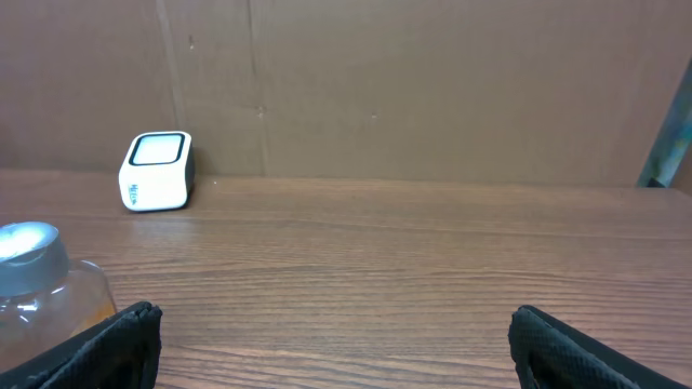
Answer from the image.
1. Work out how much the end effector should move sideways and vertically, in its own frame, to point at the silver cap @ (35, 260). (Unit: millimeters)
147 mm to the left, 27 mm down
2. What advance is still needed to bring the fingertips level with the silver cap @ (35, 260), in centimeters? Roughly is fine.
6 cm
